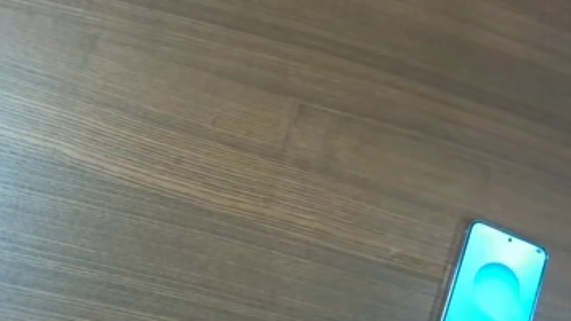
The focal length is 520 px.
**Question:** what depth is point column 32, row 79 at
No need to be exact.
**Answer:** about 369 mm

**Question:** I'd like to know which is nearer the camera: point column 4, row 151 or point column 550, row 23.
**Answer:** point column 4, row 151

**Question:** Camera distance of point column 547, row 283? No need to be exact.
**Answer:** about 450 mm

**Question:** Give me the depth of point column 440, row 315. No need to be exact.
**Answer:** about 418 mm

